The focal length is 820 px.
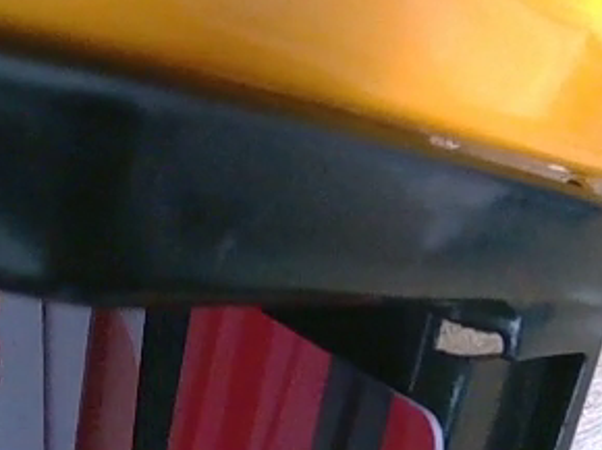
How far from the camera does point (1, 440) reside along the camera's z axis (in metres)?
0.10

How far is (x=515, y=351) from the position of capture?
0.06m

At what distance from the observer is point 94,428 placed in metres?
0.11

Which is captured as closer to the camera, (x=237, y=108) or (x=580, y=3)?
(x=237, y=108)

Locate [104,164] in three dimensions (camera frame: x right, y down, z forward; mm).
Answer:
(-8, -2, 34)

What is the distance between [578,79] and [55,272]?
1.60 inches

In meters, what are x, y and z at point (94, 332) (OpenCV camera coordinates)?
(-0.026, 0.014, 0.105)

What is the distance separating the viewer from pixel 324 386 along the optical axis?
74 mm

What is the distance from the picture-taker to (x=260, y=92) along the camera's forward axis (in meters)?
0.04

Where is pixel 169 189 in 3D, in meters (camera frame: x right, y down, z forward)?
(-0.006, -0.001, 0.036)

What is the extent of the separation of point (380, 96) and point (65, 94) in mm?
18

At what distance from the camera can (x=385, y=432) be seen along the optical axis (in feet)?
0.22

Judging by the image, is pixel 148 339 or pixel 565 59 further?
pixel 148 339

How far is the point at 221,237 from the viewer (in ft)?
0.13

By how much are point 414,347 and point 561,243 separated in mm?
14

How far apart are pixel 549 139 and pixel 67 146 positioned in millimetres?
37

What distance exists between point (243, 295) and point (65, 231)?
0.01 m

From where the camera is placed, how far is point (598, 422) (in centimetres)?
11.3

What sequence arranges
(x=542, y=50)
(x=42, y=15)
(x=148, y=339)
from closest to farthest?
(x=42, y=15) → (x=542, y=50) → (x=148, y=339)

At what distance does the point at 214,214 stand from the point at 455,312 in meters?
0.03

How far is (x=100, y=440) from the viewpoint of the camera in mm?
107

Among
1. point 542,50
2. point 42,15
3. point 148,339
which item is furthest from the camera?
point 148,339
